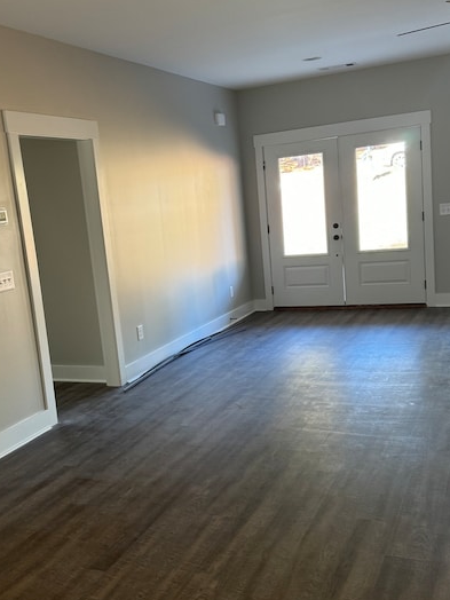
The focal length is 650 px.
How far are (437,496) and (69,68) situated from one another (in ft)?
13.0

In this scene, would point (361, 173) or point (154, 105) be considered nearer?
point (154, 105)

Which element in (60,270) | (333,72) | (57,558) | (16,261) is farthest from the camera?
(333,72)

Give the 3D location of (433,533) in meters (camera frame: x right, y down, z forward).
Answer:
(0.91, 1.02, 2.85)

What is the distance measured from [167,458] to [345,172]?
4953 mm

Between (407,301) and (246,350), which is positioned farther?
(407,301)

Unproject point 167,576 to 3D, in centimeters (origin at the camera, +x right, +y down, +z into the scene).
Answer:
(-24, 116, 266)

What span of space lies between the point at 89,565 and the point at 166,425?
5.76ft

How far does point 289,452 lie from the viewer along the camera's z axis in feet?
12.6

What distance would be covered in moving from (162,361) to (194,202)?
1.85 metres

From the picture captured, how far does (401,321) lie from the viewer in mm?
7162

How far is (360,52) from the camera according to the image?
6592 millimetres

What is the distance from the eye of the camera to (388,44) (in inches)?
251

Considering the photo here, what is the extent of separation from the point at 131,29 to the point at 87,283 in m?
2.14

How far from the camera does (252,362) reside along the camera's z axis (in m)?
5.98

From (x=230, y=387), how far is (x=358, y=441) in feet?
5.08

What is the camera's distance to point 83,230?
5651mm

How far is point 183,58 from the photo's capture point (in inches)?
237

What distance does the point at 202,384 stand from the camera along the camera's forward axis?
5.43m

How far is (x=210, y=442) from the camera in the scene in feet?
13.5

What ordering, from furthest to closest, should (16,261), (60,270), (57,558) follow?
(60,270), (16,261), (57,558)

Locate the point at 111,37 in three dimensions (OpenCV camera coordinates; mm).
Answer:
(-864, -1994, 4925)
